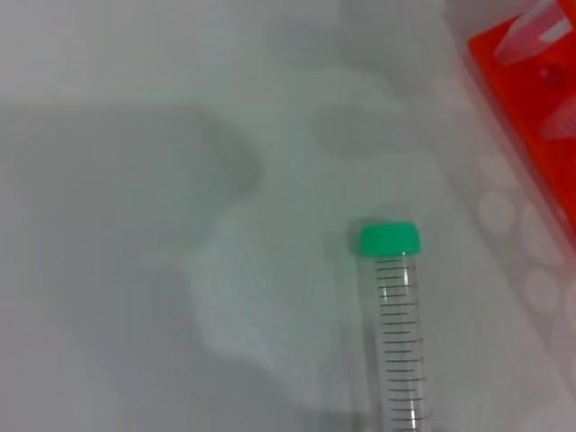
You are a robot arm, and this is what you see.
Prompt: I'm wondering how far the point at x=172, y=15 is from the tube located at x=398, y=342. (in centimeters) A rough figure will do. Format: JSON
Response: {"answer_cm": 14}

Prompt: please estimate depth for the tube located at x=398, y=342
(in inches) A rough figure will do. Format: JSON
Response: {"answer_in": 8}

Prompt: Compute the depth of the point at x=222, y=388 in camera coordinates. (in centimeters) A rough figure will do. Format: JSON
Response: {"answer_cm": 18}

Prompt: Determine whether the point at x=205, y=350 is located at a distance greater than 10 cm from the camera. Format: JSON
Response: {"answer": true}

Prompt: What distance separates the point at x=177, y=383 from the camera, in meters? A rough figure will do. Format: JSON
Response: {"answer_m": 0.18}

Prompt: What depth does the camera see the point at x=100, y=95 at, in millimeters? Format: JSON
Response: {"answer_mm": 187}

